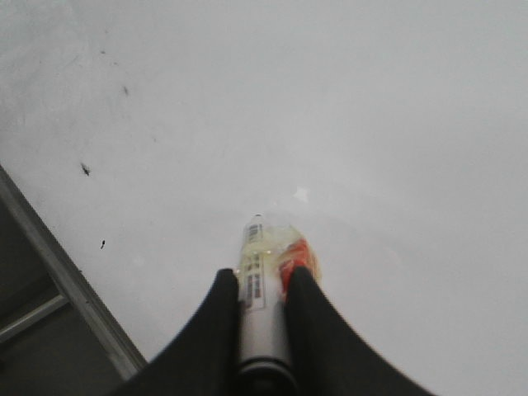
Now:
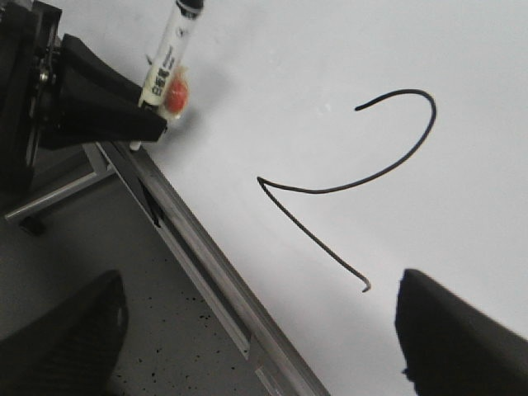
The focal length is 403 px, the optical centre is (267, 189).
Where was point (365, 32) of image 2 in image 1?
[315, 114]
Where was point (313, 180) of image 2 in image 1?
hidden
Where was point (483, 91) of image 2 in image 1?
[462, 165]
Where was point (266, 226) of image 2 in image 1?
hidden
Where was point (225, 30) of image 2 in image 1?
[167, 129]
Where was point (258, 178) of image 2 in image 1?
hidden
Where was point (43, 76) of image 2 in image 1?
out of view
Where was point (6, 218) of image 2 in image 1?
out of view
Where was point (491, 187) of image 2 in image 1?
[498, 282]
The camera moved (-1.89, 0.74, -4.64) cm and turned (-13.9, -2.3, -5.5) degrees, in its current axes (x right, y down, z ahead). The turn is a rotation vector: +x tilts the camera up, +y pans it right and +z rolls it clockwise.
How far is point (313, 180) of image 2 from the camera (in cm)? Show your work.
Same point in image 1: hidden, so can't triangulate
Depth by eye ≈ 26.8 cm
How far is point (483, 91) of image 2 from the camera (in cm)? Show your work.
Same point in image 1: (462, 165)
Lens distortion: small
Corrected for the turn = (462, 165) rotated by (13.9, 2.3, 5.5) degrees = (497, 83)
Shift in x = 497 − 483 = 14 px
Pixels from centre = 497 − 267 = 230 px
Depth = (focal length × move right − pixels from centre × move ahead) ÷ shift = (403 × (-1.89) − 230 × (-4.64)) ÷ 14 = (-761.67 − (-1067.2)) ÷ 14 = 305.53 ÷ 14 = 21.8 cm
